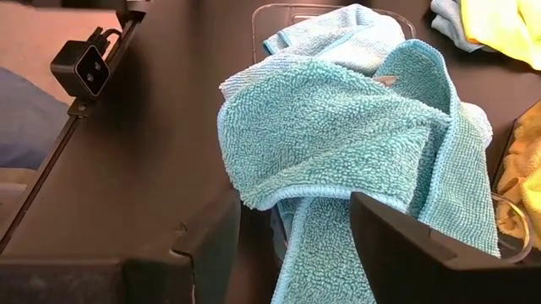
Prompt: How far forward along the gripper's pointing direction does the hanging turquoise towel @ (338, 127) sit relative to the gripper's fingertips?
Response: 0.061 meters

Prompt: Quick one: lateral offset from the jaws to the hanging turquoise towel @ (338, 127)?
Response: 0.029 meters to the right

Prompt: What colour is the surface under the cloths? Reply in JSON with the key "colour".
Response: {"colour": "dark brown"}

Prompt: Please report the up or down distance, in the wrist camera image, between the gripper's pointing line and the hanging turquoise towel @ (338, 127).
Response: 0.014 meters up

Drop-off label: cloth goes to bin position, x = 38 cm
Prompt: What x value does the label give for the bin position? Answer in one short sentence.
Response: The label gives x as 38 cm.

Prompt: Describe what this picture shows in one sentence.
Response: A gripper's dark jaws are at a light blue-green cloth above a dark brown surface, with yellow and orange cloths at the right and a small black device mounted on a bar at the upper left.

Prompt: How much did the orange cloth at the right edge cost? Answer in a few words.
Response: Can't tell from the photo.

